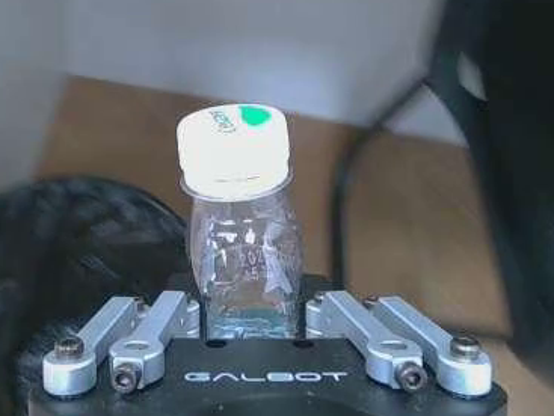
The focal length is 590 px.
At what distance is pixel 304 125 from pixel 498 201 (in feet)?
2.000

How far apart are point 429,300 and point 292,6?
496 mm

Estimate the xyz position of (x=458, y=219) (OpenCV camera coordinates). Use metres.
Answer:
(0.305, 0.017, 1.043)

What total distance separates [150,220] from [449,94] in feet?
0.999

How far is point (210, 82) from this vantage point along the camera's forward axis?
1.020 meters

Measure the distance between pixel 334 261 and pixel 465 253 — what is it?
238 millimetres

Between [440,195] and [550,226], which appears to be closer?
[550,226]

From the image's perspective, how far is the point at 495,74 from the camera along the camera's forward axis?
0.561 meters

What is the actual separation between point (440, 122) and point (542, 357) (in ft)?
2.523

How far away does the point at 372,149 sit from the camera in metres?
1.085

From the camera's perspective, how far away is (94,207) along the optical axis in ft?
1.885

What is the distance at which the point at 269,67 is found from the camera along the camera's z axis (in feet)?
3.238

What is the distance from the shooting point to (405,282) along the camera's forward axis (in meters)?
0.954

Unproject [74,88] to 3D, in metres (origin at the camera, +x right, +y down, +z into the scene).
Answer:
(-0.353, -0.209, 0.990)

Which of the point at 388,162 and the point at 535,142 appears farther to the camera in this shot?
the point at 388,162

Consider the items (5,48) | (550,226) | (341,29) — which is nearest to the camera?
(550,226)

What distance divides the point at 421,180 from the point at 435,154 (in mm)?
74

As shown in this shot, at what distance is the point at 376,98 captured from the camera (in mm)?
1049

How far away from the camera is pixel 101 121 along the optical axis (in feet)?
3.185

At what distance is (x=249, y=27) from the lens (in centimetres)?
91.6

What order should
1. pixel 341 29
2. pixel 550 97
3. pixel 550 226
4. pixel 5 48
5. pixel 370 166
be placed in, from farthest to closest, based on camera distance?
pixel 370 166, pixel 341 29, pixel 5 48, pixel 550 97, pixel 550 226

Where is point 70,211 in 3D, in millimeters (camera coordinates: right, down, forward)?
(-206, 4, 575)

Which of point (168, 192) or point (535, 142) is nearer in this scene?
point (535, 142)
